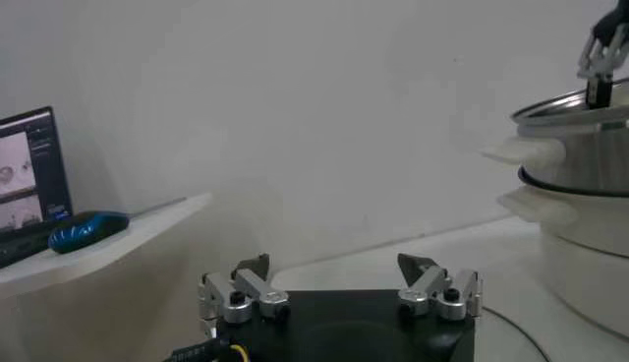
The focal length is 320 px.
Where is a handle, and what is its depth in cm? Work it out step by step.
Position in the image: (532, 205)
Edge pixels: (505, 194), (572, 223)
Span in pixels = √((572 − 505)² + (223 − 194)²) = 73 px
True span ≈ 7.7 cm
Depth = focal length × true span / span in pixels = 320 × 7.7 / 73 = 33.8 cm
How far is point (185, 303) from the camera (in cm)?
75.1
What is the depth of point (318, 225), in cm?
68.3
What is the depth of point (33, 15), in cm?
65.5
